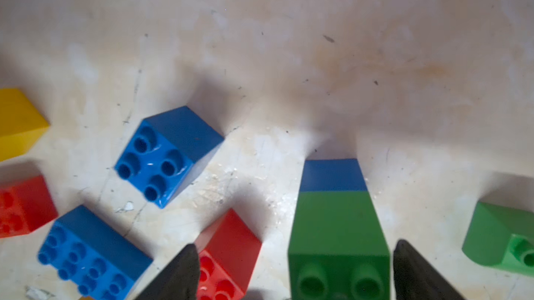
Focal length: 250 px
To bring the camera into contact with one of the green brick at (337, 235) or the blue brick at (331, 176), which needs more travel? -> The blue brick
Of the green brick at (337, 235) and the blue brick at (331, 176), is the blue brick at (331, 176) the one that isn't nearer the camera? -> Yes
